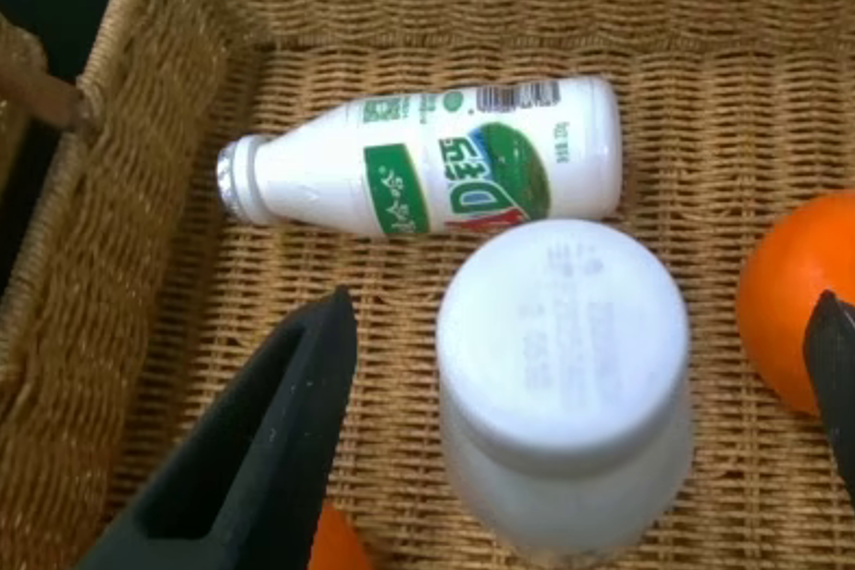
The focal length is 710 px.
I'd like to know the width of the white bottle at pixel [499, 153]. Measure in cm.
It measures about 4.8 centimeters.
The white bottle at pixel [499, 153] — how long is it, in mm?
Somewhere around 146 millimeters.
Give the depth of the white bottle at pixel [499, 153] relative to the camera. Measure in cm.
The white bottle at pixel [499, 153] sits about 24.5 centimeters away.
